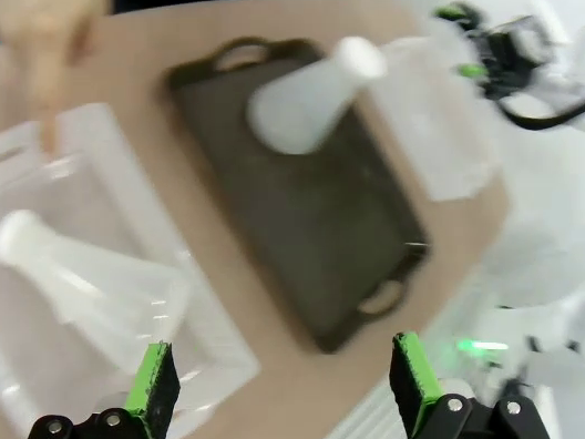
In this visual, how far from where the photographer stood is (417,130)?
710 mm

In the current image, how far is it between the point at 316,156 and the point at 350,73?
17.1cm

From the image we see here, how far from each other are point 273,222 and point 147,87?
224 millimetres

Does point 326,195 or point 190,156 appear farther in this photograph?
point 326,195

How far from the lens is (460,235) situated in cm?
74.1

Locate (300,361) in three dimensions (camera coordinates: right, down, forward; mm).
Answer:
(11, 172, 465)

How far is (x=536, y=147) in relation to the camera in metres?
1.434

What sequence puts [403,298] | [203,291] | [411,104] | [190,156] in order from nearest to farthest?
1. [203,291]
2. [190,156]
3. [403,298]
4. [411,104]

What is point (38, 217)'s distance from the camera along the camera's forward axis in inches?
13.18

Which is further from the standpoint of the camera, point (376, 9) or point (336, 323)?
point (376, 9)

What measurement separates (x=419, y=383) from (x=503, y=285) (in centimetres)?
194.2

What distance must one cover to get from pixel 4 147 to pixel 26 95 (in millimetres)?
122

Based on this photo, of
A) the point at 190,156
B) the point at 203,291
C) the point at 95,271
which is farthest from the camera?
the point at 190,156

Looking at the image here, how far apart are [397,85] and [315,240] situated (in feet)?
1.231

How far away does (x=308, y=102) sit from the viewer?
457mm

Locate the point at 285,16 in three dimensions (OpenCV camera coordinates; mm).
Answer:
(-8, -341, 614)

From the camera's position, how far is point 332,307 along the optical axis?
0.512 m

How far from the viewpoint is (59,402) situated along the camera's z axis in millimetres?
303

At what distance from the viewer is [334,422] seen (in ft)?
1.546

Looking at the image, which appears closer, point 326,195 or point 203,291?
point 203,291

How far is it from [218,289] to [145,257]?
8.9cm

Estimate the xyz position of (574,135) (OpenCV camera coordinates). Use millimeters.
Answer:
(1115, -336, 1286)

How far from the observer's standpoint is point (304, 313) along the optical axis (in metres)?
0.477
